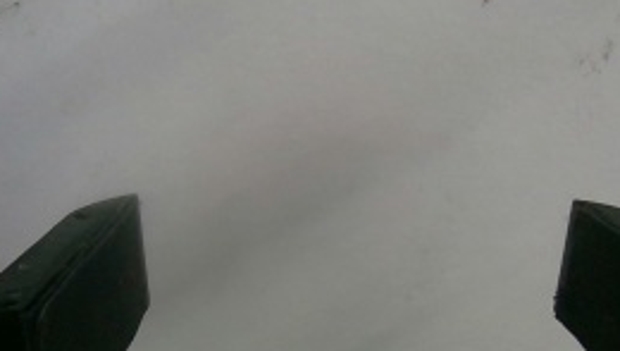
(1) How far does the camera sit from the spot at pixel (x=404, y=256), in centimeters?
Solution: Close to 17.6 cm.
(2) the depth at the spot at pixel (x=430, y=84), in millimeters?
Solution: The spot at pixel (x=430, y=84) sits about 170 mm away.
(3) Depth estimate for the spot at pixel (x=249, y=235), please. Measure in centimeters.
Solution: It's 17.1 cm away.
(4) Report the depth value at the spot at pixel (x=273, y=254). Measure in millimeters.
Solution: The depth is 172 mm.
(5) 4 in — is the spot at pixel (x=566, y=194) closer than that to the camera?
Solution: No
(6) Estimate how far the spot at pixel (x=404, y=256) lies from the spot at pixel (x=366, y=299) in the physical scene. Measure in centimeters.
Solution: The distance is about 2.0 cm.
